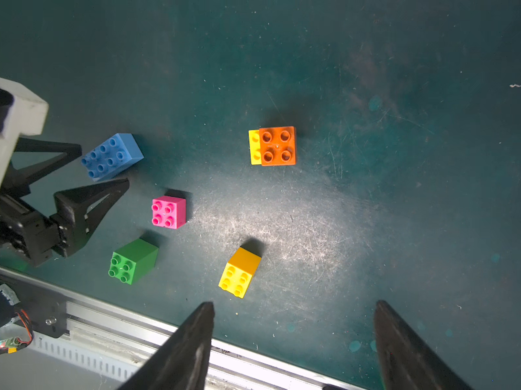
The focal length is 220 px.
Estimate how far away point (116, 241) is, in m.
0.31
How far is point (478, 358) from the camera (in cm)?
26.4
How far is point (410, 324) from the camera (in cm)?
27.0
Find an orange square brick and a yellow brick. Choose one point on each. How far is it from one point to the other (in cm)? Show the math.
Orange square brick: pixel (277, 145), depth ~ 19.7 cm
Yellow brick: pixel (253, 148), depth ~ 21.8 cm
Difference across the image ~ 2.5 cm
Depth difference = 21.8 - 19.7 = 2.1 cm
Distance = sqrt(difference across the image**2 + depth difference**2) = sqrt(2.5**2 + 2.1**2) = 3.3 cm
